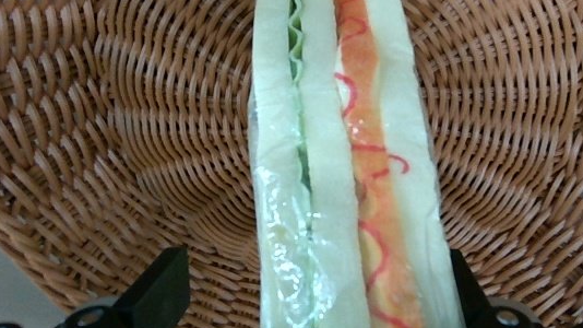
Query: The sandwich @ column 345, row 179 is on the left or the right of the end effector?
Result: Confirmed: right.
Query: From the tips of the fingers, how far is it to the basket @ column 563, row 70? [cm]
Result: 12.9 centimeters in a straight line.
Query: in gripper frame, up/down to the sandwich @ column 345, row 179? [cm]
Result: Looks like 4.4 centimeters up.
Query: Depth estimate for the sandwich @ column 345, row 179, please. [cm]
Result: The sandwich @ column 345, row 179 sits about 11.2 centimeters away.
